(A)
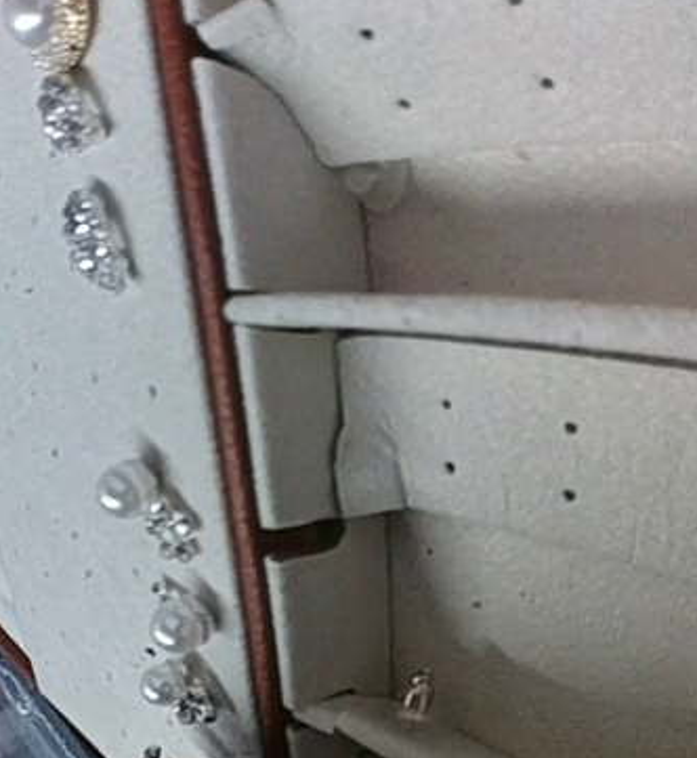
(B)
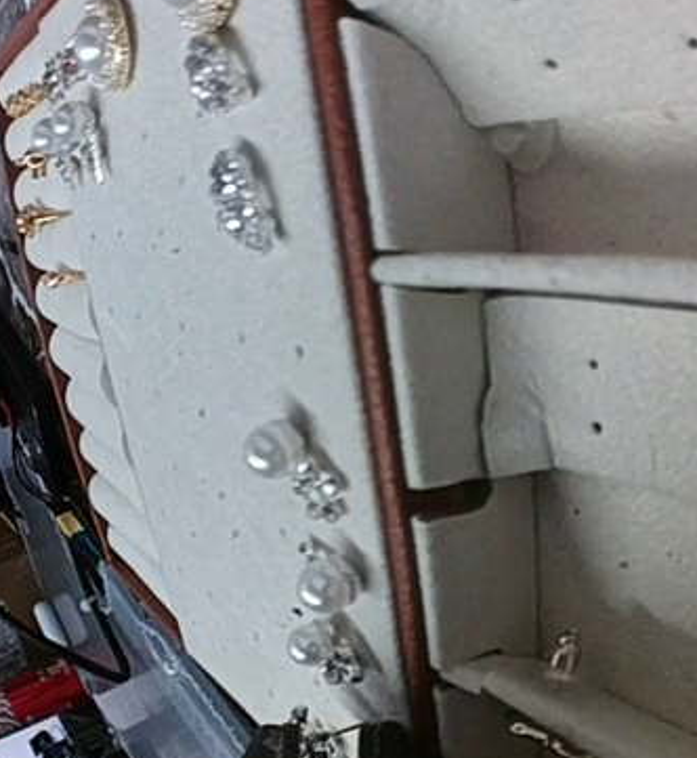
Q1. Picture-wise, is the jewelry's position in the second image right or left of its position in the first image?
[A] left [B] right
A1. B

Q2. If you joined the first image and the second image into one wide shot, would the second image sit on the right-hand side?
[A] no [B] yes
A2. A

